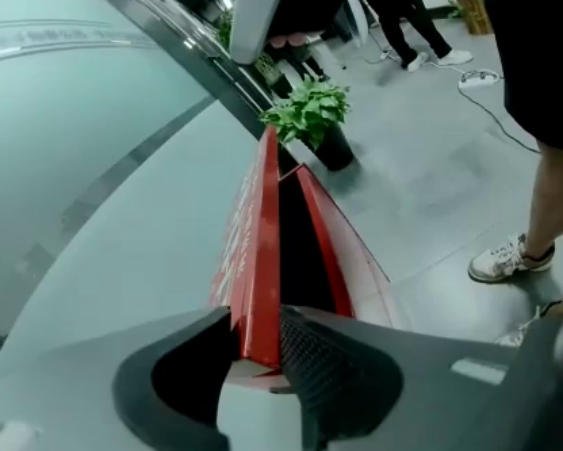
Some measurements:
1. Give me the range from the camera to point (190, 237). I need it in millimetres.
About 432 mm
2. How much larger is the depth of point (321, 68) than that of point (73, 180) in millimetres?
About 2307 mm
3. I'd like the distance from the camera to point (140, 110). I need it in millimetres.
About 478 mm
4. Point (140, 110) is how far from point (73, 180) in millimetres?
About 369 mm
5. Guess how far point (187, 237) is from the lens. I need it in millimetres.
About 426 mm
6. Length of the straight line joining point (321, 68) and point (131, 107) in millimetres?
About 3093 mm
7. What's the camera's distance to point (169, 41) in millimetres?
About 822 mm
8. For this image, determine the depth of point (131, 107). I need it in millimetres.
About 452 mm
